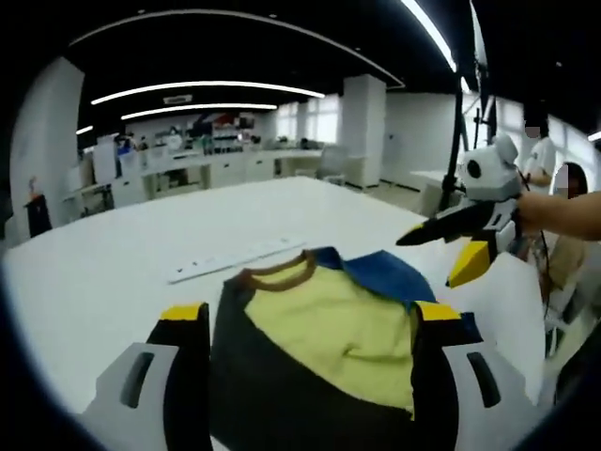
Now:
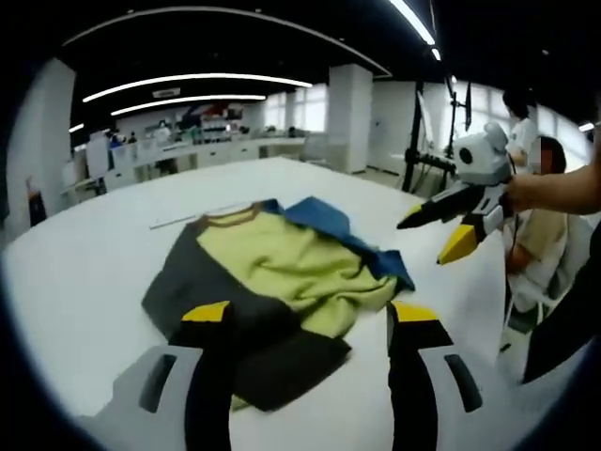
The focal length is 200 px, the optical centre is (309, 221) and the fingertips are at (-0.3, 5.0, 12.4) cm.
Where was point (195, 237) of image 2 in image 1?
[242, 307]
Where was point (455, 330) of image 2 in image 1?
out of view
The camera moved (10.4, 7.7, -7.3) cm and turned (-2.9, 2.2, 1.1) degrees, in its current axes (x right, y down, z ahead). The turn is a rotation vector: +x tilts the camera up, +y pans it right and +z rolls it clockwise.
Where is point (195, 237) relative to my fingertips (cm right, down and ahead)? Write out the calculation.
In image 1: (242, 307)
Lens distortion: too large to triangulate
Estimated depth: about 30.9 cm
Right of the camera: about -19.8 cm
Down from the camera: about 2.8 cm
From the fingertips = (right, down, depth) - fingertips = (-19.8, 2.8, 30.9) - (-0.3, 5.0, 12.4) = (-19.5, -2.2, 18.5) cm
Would closing now pinch that exact spot? no
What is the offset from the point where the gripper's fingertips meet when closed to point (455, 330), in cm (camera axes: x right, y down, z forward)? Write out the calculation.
In image 1: out of view, so can't triangulate
Estimated depth: about 15.7 cm
Right of the camera: about 17.0 cm
Down from the camera: about 12.6 cm
From the fingertips = (right, down, depth) - fingertips = (17.0, 12.6, 15.7) - (-0.3, 5.0, 12.4) = (17.3, 7.6, 3.3) cm
Would closing now pinch that exact spot? no
